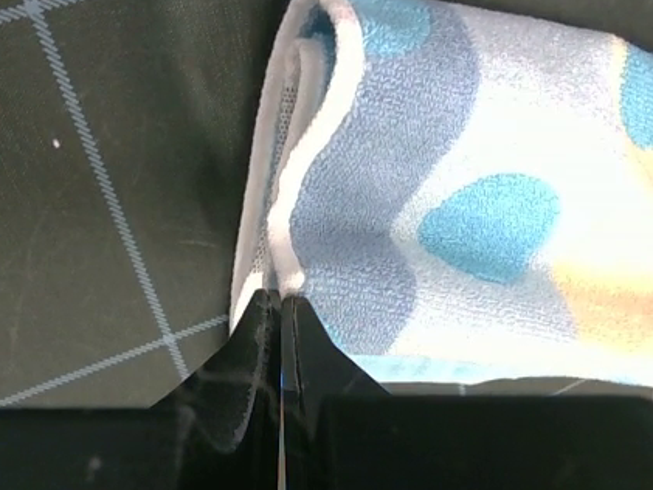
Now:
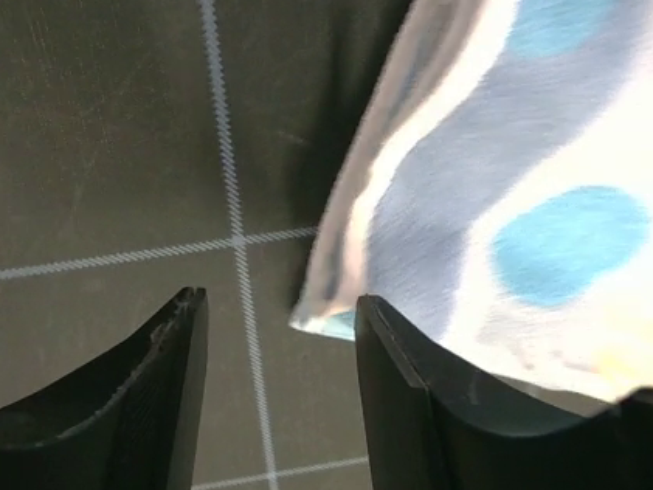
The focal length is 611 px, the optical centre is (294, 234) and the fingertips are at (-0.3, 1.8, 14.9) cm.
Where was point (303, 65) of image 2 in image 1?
[188, 182]
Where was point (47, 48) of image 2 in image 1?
out of view
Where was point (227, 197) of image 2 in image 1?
[149, 305]
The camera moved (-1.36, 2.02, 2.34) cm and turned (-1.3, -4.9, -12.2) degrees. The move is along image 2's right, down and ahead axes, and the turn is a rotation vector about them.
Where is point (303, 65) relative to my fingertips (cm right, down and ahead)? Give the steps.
Match in image 1: (188, 182)
Lens distortion: small
With the camera's turn undone = (188, 182) rotated by (1.3, 4.9, 12.2) degrees = (255, 153)
Parallax in y = 153 − 65 = 88 px
Pixels from centre = 153 − 234 = -81 px
Depth = (focal length × move down − pixels from centre × move ahead) / parallax = (611 × 2.02 − (-81) × 2.34) / 88 = (1234.22 − (-189.54)) / 88 = 1423.76 / 88 = 16.2 cm
Right of the camera = (x − centre x) × depth / focal length = (303 − 294) × 16.2 / 611 = 0.2 cm
Down from the camera = (y − centre y) × depth / focal length = (65 − 234) × 16.2 / 611 = -4.5 cm
From the fingertips = (right, down, depth) − fingertips = (0.2, -4.5, 16.2) − (-0.3, 1.8, 14.9) = (0.5, -6.3, 1.3) cm
Would the fingertips close on that exact spot? no
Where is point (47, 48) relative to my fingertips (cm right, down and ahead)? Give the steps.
Match in image 1: out of view, so can't triangulate
Estimated depth ≈ 14.9 cm
Right of the camera = (x − centre x) × depth / focal length = (47 − 294) × 14.9 / 611 = -6.0 cm
Down from the camera = (y − centre y) × depth / focal length = (48 − 234) × 14.9 / 611 = -4.5 cm
From the fingertips = (right, down, depth) − fingertips = (-6.0, -4.5, 14.9) − (-0.3, 1.8, 14.9) = (-5.7, -6.3, 0.0) cm
Would the fingertips close on that exact spot? no
